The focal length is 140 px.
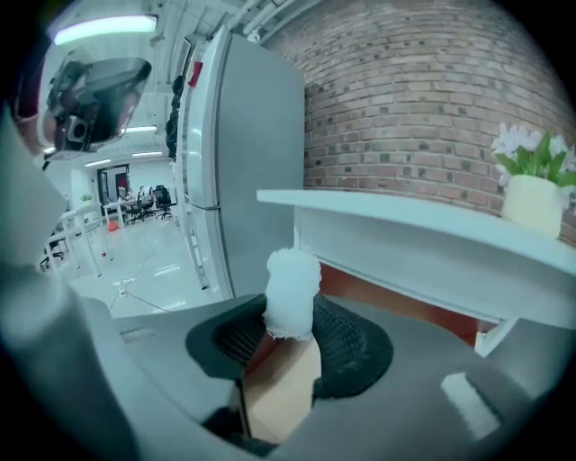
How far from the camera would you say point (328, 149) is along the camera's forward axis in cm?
67.4

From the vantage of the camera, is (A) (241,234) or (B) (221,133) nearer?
(B) (221,133)

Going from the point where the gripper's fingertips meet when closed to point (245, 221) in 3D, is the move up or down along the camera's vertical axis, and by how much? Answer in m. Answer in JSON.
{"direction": "up", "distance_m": 0.082}

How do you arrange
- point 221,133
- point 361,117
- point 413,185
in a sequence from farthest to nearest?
point 361,117 → point 413,185 → point 221,133

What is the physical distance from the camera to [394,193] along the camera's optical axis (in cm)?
49.6

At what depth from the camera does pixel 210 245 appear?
466 millimetres

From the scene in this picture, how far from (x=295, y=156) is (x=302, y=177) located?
129 millimetres

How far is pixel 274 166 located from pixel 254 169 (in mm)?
108

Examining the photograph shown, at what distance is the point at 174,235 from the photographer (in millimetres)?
2318

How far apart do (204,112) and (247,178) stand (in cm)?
28.4

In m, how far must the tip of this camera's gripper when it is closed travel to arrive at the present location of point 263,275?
0.615

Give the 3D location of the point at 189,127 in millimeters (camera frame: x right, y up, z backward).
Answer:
(-522, 525, -513)

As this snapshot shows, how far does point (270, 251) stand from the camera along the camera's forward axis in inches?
26.69

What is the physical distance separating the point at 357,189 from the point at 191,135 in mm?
839

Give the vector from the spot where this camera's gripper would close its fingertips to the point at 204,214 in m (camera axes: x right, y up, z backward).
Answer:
(-0.291, 0.100, -0.323)

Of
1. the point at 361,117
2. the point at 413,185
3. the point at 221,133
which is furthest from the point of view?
the point at 361,117

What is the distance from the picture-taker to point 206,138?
1.170 feet

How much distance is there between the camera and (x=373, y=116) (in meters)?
0.465

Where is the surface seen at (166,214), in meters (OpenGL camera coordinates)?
(-4.379, 0.478, -3.862)

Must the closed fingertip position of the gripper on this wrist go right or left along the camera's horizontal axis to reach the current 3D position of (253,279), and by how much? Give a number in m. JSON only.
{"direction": "left", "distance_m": 0.171}

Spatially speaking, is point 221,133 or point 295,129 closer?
point 221,133

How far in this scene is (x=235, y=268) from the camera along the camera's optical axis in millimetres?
546

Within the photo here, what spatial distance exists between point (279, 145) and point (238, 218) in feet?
1.263

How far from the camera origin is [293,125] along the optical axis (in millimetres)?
605

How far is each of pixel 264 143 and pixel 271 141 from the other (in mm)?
42

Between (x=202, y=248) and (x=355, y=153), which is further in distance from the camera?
(x=202, y=248)

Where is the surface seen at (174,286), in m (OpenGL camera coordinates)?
(-1.339, -0.681, -1.221)
